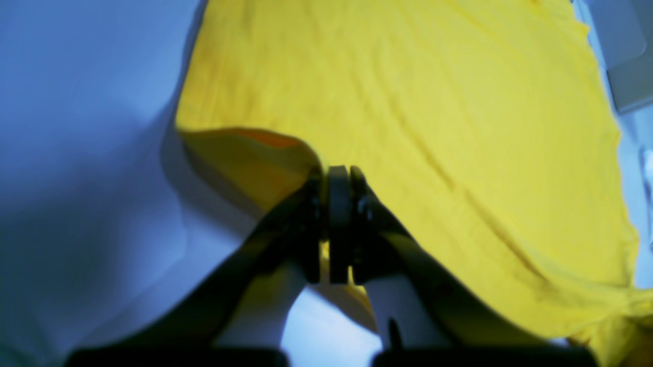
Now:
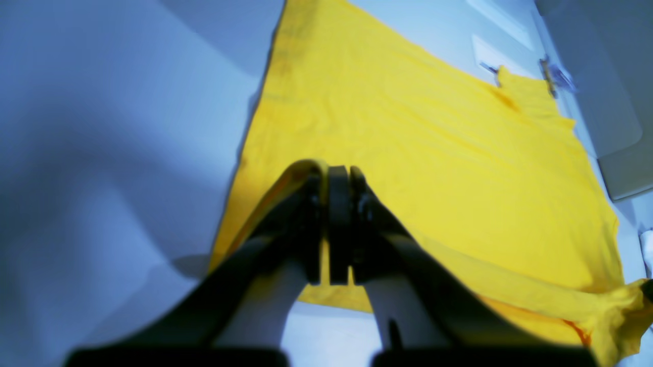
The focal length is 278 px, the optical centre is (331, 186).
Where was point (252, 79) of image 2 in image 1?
out of view
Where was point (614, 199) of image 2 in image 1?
[620, 111]
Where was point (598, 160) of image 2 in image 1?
[607, 71]
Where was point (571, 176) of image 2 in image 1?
[579, 80]
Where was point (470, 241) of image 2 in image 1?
[469, 119]
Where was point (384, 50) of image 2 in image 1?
out of view
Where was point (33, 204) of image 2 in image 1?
out of view
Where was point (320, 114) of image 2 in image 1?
out of view
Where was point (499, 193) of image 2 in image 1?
[504, 80]
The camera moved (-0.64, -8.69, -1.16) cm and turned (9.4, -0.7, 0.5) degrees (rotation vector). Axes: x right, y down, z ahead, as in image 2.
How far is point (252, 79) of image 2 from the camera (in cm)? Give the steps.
Same point in image 1: out of view, so can't triangulate
Depth: about 27.3 cm
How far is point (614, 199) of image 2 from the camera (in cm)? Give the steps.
Same point in image 1: (620, 111)
Lens distortion: small
With the camera's turn undone = (620, 111) rotated by (-9.4, 0.7, -0.5) degrees = (618, 155)
Disparity in y = 155 - 199 = -44 px
Pixels from centre = 155 - 186 = -31 px
Depth = (focal length * move down - pixels from centre * move ahead) / disparity = (278 * (-8.69) - (-31) * (-1.16)) / (-44) = (-2415.82 - 35.96) / (-44) = -2451.78 / (-44) = 55.7 cm
